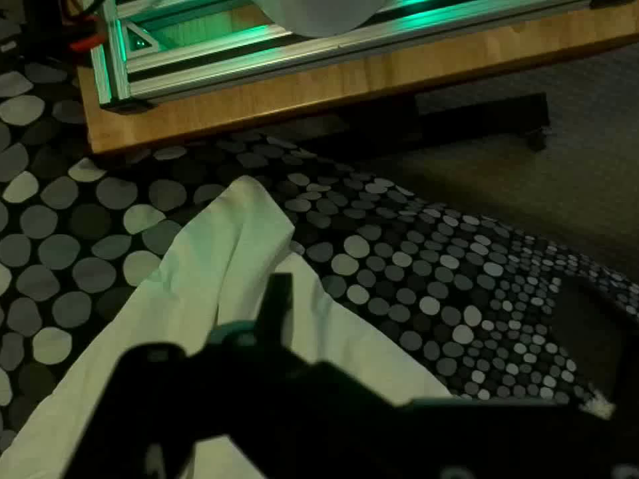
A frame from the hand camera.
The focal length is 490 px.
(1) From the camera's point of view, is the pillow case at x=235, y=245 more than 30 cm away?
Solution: Yes.
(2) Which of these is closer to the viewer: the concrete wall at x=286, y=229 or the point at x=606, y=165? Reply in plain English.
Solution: I can't spot any concrete wall.
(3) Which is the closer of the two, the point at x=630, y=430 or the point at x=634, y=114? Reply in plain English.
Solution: Of the point at x=630, y=430 and the point at x=634, y=114, the lower depth value goes to the point at x=630, y=430.
